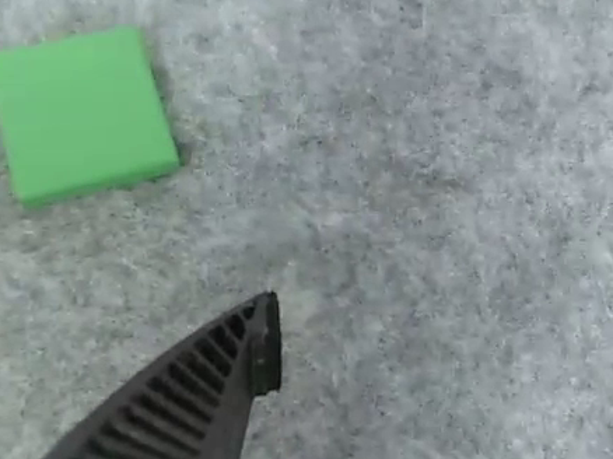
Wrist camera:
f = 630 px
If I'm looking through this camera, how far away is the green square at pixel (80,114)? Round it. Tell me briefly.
Maybe 0.14 m.

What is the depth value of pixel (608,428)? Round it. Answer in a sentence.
It's roughly 0.17 m from the lens.

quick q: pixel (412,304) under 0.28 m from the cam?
Yes.

